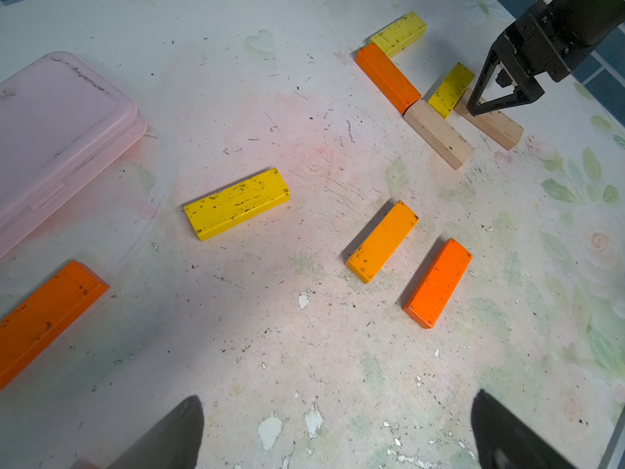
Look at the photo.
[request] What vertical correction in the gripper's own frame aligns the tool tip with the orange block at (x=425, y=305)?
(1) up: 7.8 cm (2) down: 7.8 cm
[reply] (2)
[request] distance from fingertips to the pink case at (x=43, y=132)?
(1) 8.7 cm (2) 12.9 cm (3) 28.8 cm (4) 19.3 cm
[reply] (3)
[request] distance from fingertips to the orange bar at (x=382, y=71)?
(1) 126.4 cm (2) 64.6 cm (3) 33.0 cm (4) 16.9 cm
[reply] (3)
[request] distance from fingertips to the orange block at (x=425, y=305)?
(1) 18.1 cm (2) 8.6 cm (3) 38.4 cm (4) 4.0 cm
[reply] (1)
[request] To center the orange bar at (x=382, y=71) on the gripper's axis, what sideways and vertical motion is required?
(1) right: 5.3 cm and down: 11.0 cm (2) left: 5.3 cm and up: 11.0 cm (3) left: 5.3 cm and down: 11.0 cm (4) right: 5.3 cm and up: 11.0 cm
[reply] (4)
